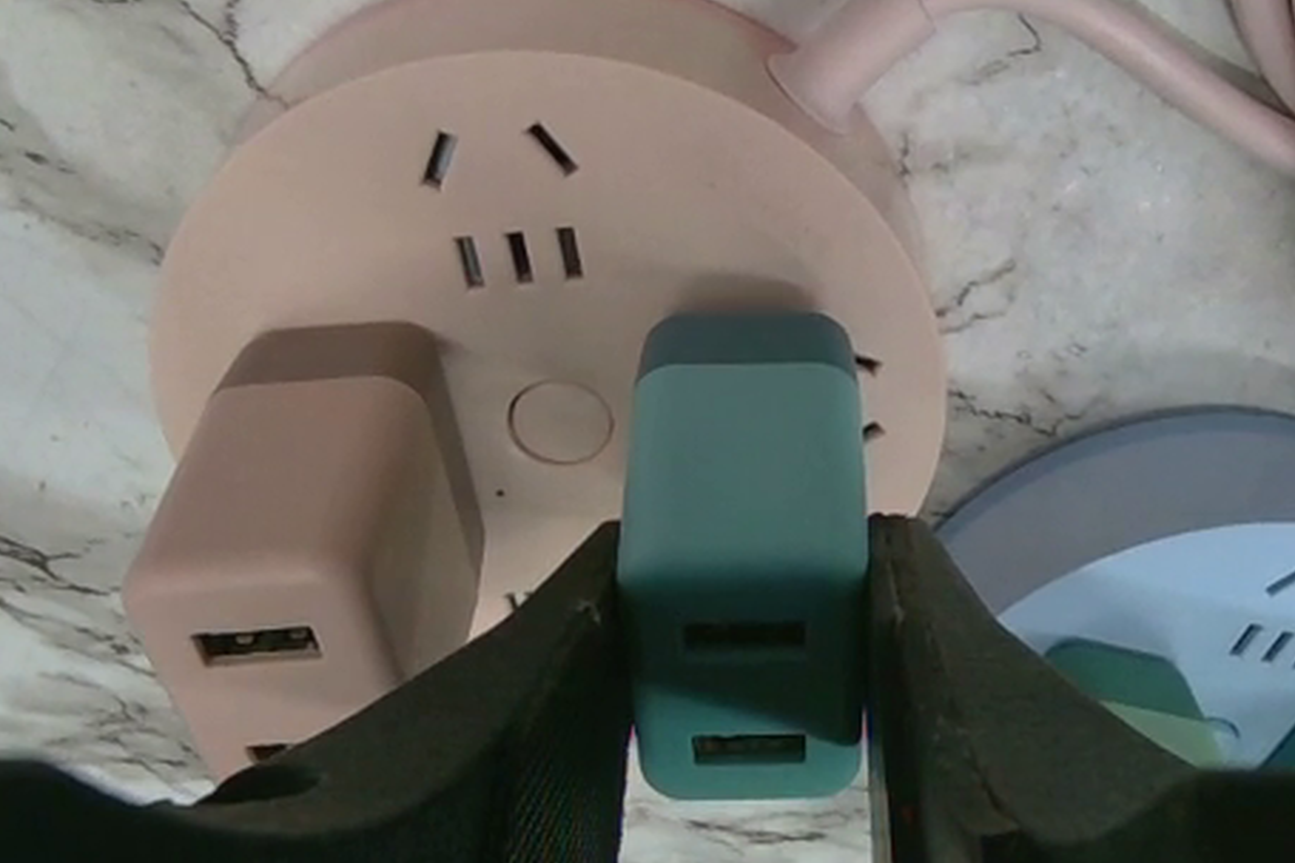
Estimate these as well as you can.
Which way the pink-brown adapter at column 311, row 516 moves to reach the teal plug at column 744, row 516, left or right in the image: right.
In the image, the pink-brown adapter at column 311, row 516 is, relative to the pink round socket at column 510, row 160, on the left.
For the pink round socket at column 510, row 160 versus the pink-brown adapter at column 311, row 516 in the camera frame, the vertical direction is up.
